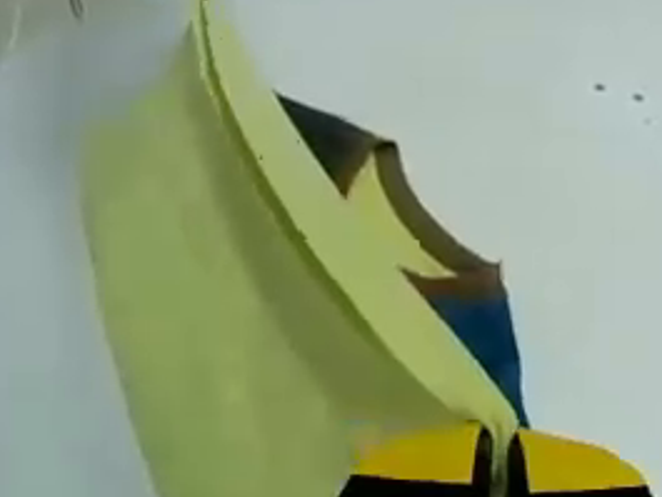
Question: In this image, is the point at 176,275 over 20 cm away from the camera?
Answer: Yes.

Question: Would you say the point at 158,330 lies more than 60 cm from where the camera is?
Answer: No.

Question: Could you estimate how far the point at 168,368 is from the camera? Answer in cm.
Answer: 28.1 cm.

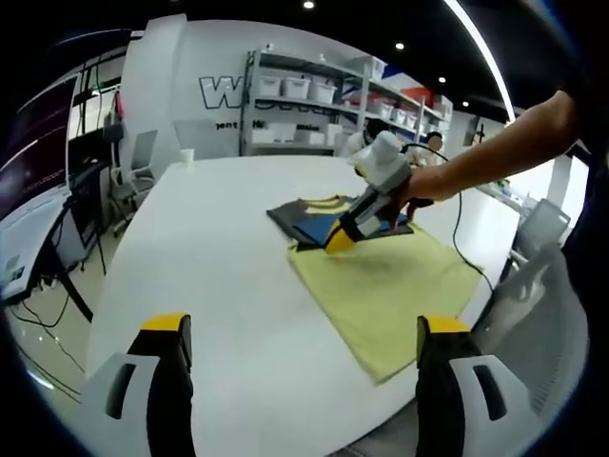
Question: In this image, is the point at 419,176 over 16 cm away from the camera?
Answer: Yes.

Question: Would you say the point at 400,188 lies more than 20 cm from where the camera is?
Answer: Yes.

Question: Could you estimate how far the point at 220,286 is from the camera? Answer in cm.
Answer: 24.7 cm.

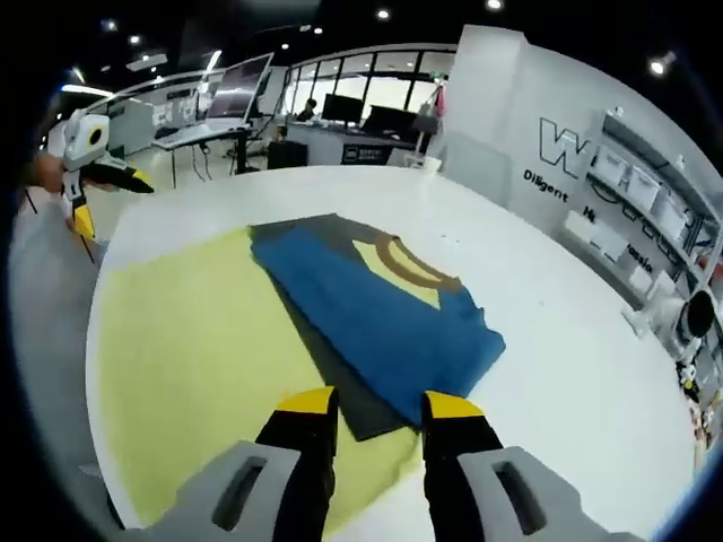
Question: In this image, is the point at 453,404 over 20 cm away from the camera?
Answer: No.

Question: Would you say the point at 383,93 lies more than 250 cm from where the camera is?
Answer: Yes.

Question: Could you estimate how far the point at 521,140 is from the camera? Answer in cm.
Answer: 179.2 cm.

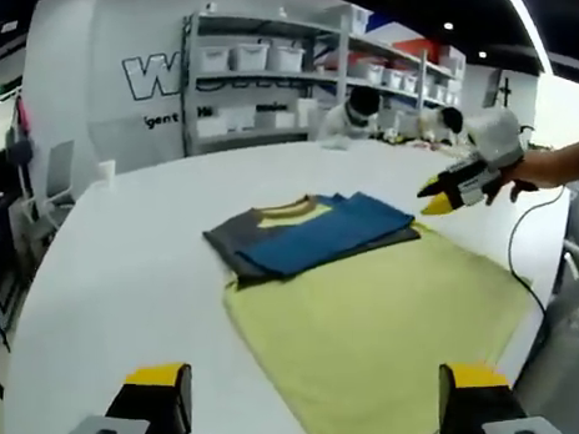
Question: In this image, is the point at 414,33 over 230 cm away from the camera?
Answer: Yes.

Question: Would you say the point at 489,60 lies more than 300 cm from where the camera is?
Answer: Yes.

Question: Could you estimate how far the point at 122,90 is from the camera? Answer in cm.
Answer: 195.4 cm.

